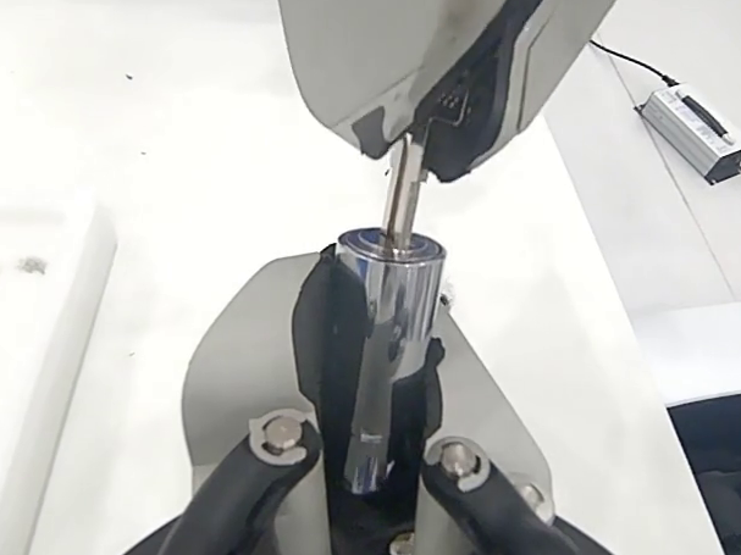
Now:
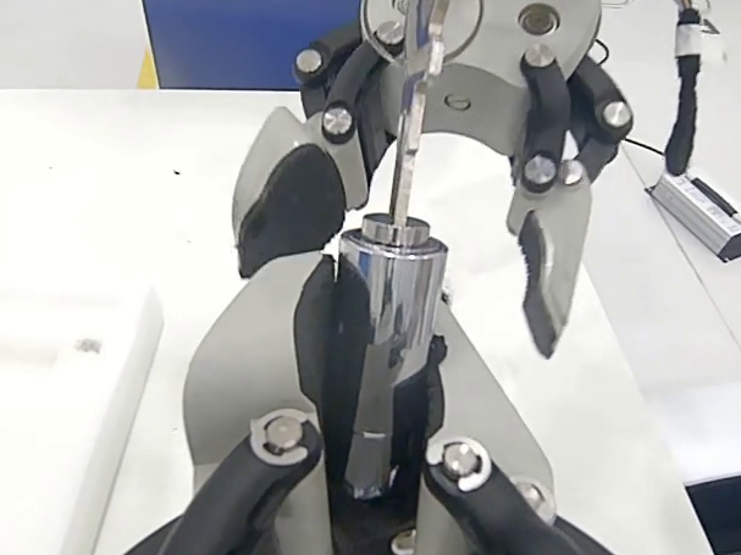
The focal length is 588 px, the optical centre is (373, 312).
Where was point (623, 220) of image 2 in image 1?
[612, 140]
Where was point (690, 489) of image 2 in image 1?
[671, 411]
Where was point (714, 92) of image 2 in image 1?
[710, 4]
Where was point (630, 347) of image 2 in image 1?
[613, 270]
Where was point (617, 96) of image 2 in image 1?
moved
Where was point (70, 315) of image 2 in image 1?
[11, 231]
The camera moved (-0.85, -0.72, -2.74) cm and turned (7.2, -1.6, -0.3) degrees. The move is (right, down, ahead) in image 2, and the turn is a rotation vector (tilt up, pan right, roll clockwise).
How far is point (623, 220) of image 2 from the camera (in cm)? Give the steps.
Same point in image 1: (612, 140)
Lens distortion: small
With the camera's turn undone = (612, 140) rotated by (-7.2, 1.6, 0.3) degrees = (625, 218)
Shift in x = 625 - 623 = 2 px, too small to triangulate
Depth: about 152.0 cm
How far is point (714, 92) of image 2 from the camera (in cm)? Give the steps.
Same point in image 1: (710, 4)
Lens distortion: too large to triangulate
Depth: about 197.5 cm
